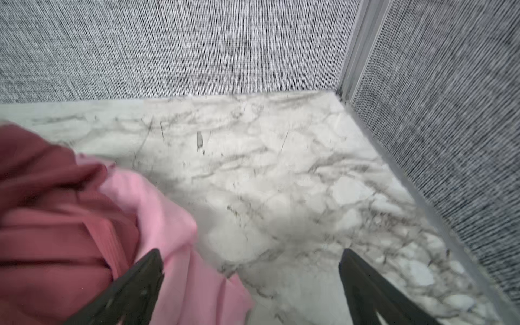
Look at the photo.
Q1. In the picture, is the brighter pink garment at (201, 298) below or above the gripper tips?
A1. below

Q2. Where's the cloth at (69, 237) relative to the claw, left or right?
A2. left

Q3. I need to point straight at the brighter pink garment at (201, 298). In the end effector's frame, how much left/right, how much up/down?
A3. left by 40mm / down by 75mm

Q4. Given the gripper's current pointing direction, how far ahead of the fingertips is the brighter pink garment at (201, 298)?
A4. 22mm

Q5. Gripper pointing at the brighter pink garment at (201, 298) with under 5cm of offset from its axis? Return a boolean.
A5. false

